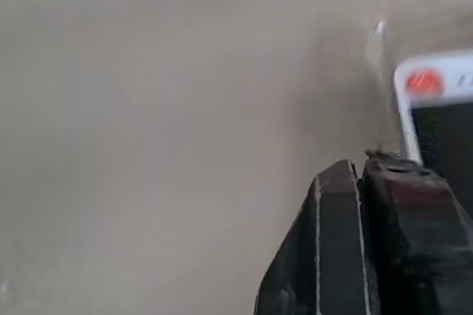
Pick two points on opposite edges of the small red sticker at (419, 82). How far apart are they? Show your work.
Real span ~ 1.1 cm
Edges: (406, 82), (442, 82)
Span in the image = 442 - 406 = 36 px
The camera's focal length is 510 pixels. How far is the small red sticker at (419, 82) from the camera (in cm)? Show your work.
Depth = focal length * real span / span in the image = 510 * 1.1 / 36 = 15.6 cm
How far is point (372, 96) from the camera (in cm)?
16.3
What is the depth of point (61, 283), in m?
0.153
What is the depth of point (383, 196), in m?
0.074
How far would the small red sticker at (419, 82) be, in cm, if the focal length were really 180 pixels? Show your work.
Depth = focal length * real span / span in the image = 180 * 1.1 / 36 = 5.5 cm
